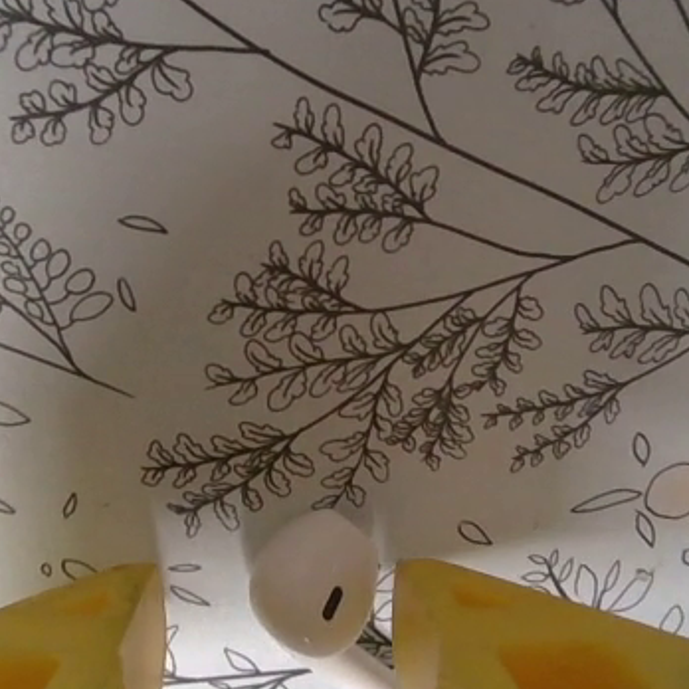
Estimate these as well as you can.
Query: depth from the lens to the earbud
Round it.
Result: 9 cm.
